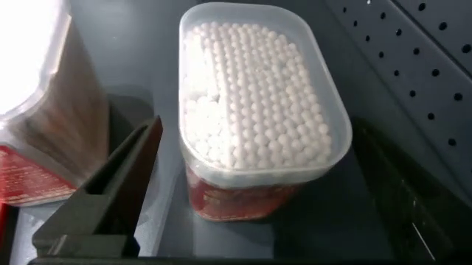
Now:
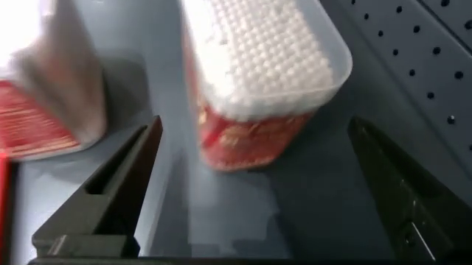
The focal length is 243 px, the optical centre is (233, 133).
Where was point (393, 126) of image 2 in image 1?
hidden
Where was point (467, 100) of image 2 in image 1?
out of view
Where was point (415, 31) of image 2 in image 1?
[434, 74]
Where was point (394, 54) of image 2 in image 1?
[411, 96]
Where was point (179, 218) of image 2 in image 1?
out of view
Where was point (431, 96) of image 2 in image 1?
[453, 142]
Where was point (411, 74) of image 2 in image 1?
[430, 118]
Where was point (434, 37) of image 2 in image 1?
[454, 82]
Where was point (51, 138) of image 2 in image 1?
[49, 188]
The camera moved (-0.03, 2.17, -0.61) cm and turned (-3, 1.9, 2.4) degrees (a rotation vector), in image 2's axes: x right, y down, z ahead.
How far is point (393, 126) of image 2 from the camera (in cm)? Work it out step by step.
In image 1: hidden, so can't triangulate
Depth ≈ 18.6 cm
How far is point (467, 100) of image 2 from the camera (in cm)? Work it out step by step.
In image 1: out of view, so can't triangulate
Depth ≈ 17.4 cm
